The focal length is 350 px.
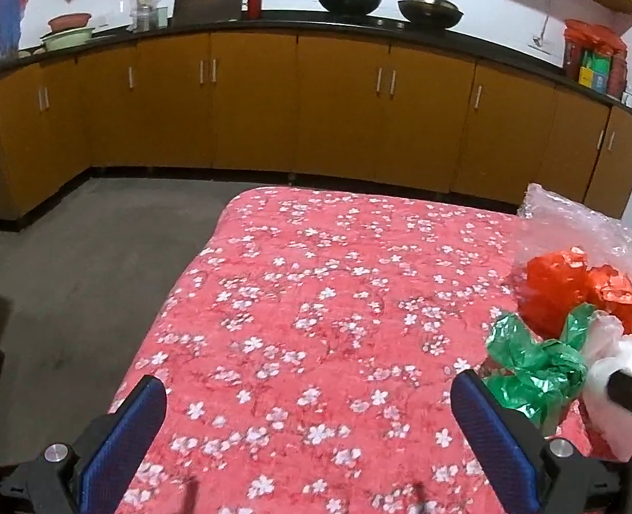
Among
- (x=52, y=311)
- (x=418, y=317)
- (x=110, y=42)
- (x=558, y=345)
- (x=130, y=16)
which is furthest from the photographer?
(x=130, y=16)

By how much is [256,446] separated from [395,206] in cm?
30.4

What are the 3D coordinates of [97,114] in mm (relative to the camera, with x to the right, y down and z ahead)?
(-1095, -736, 1431)

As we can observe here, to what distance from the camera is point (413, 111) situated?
137.3 cm

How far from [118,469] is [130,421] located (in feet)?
0.048

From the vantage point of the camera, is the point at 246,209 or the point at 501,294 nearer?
the point at 501,294

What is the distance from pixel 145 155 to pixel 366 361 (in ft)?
5.601

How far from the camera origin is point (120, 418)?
2.99 inches

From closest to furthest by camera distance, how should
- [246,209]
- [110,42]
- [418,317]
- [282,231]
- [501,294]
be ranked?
[418,317]
[501,294]
[282,231]
[246,209]
[110,42]

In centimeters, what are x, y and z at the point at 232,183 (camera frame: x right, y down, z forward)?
(-40.8, -36.4, 167.2)

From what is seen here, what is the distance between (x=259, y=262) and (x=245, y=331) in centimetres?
7.7

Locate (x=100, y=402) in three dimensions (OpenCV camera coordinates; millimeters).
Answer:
(-524, 345, 686)

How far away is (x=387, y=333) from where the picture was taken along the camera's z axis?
0.223 meters

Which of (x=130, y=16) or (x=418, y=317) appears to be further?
(x=130, y=16)

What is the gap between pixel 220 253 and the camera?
288 millimetres

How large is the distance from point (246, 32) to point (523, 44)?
1.551 m

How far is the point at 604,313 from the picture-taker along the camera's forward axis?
176 mm

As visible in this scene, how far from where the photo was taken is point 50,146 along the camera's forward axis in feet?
4.156

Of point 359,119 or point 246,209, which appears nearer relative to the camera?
point 246,209

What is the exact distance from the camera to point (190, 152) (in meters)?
1.544

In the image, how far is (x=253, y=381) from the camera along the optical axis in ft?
0.610

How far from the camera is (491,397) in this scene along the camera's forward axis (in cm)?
8.8

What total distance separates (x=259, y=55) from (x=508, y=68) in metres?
1.060
